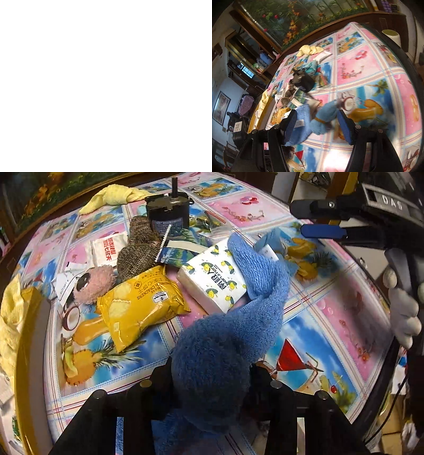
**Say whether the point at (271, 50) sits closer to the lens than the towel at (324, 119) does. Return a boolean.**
False

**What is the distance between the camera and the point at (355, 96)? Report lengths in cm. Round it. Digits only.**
17

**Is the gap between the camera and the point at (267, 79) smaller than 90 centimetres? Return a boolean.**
False

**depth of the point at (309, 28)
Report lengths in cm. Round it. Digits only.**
104

